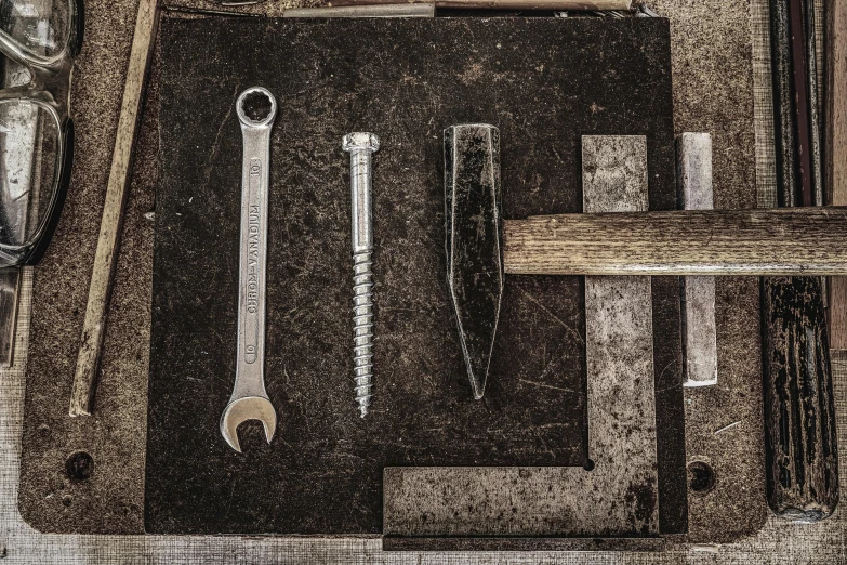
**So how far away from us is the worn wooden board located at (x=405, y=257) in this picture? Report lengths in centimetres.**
30.5

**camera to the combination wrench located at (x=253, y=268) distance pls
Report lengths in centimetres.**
30.3

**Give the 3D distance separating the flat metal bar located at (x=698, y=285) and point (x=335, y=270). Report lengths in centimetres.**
14.5

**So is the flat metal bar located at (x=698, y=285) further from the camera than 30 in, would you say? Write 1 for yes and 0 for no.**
0

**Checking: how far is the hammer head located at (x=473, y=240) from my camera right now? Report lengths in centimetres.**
29.1

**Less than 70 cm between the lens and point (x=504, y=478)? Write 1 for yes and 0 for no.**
1

